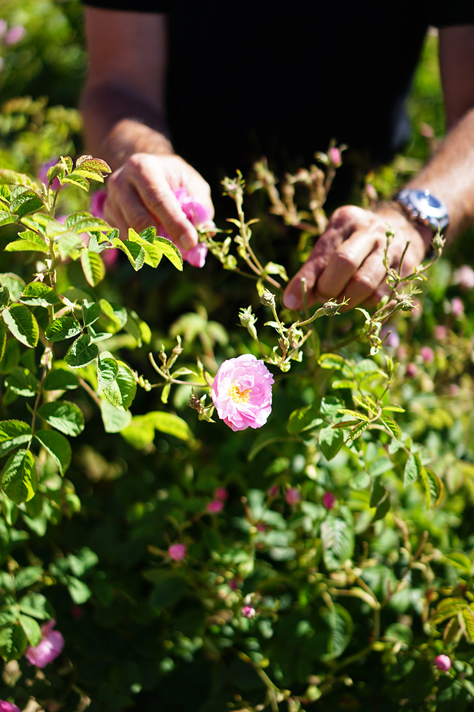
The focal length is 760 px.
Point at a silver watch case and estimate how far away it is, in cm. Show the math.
Position in the image: (425, 209)
Endpoints: (400, 190), (447, 226)
Span in the image = sqrt((447 - 400)**2 + (226 - 190)**2) = 59 px
Actual span ~ 4.2 cm
Depth = focal length * actual span / span in the image = 760 * 4.2 / 59 = 54.1 cm
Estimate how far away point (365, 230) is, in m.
0.484
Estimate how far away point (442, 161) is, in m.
0.608
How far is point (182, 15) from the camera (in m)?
0.737
